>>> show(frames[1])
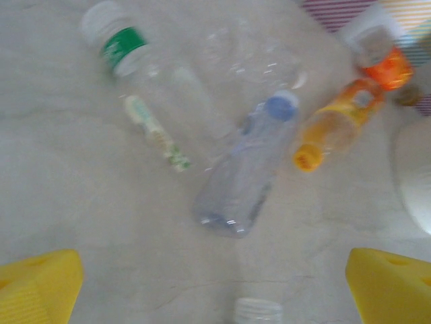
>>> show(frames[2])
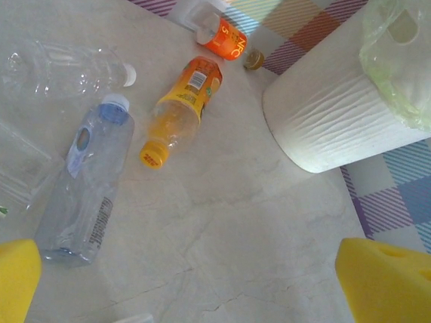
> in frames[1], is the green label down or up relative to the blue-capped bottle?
up
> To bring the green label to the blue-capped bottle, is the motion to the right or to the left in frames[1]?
right
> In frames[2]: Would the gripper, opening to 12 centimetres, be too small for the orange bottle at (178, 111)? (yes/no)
no
